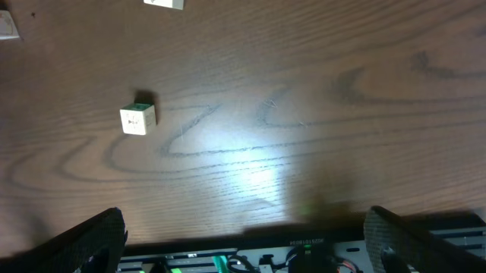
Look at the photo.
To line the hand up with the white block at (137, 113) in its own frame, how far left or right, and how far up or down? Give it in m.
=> left: 0.121 and down: 0.024
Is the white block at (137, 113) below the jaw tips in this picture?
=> no
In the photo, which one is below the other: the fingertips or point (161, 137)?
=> the fingertips
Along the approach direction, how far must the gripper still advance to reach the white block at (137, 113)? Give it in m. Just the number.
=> 0.198
